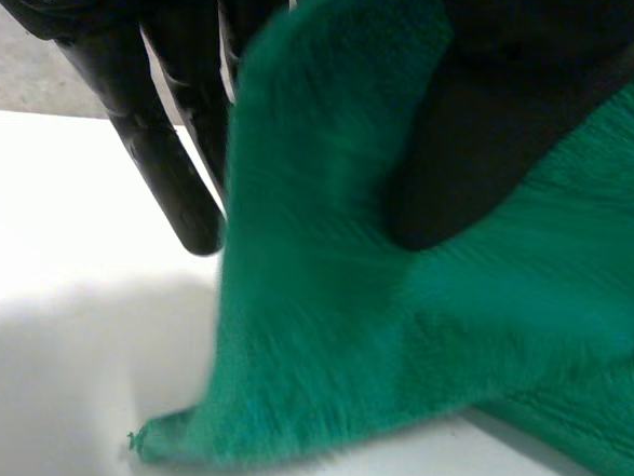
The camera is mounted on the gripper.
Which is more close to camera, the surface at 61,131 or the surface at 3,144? The surface at 3,144
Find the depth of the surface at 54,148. 365 millimetres
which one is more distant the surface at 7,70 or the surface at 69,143 The surface at 7,70
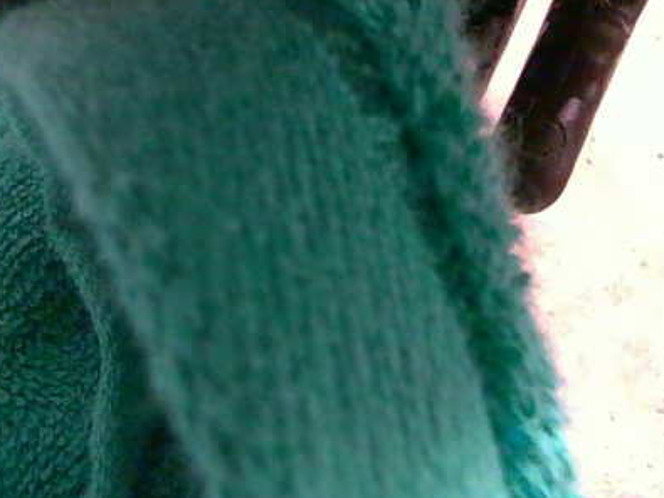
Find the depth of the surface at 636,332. 681 millimetres
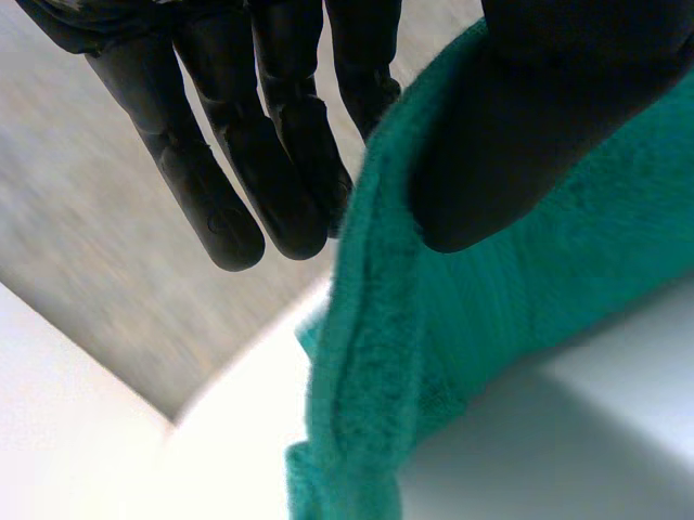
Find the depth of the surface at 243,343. 604 millimetres
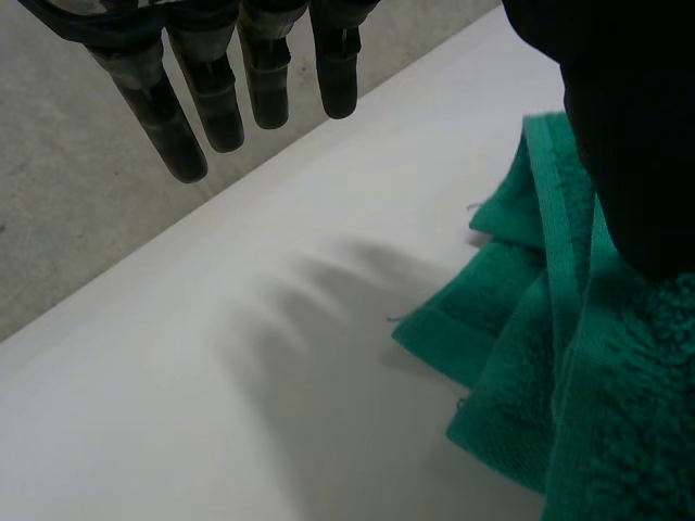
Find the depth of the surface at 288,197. 396 millimetres
